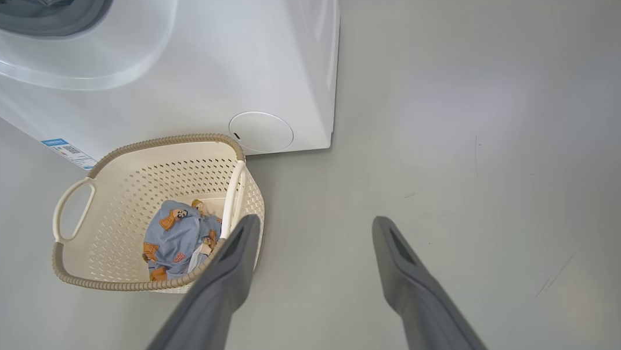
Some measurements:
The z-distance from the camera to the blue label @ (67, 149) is 56.6 cm.
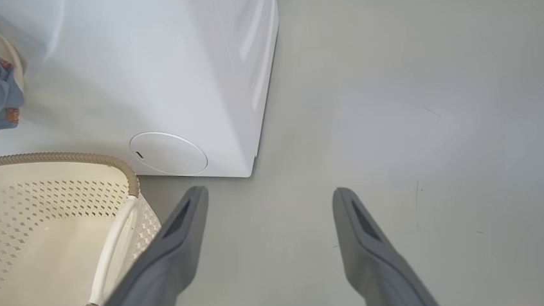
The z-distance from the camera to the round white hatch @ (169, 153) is 43.9 cm.
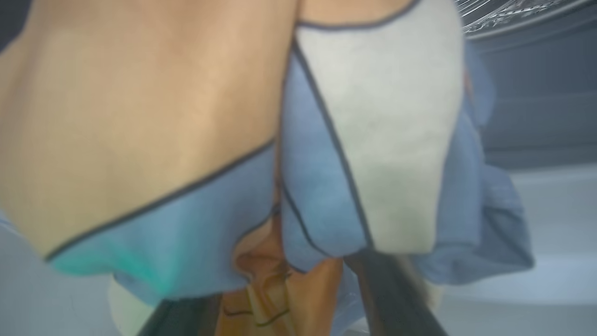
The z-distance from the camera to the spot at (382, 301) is 6.4 cm.
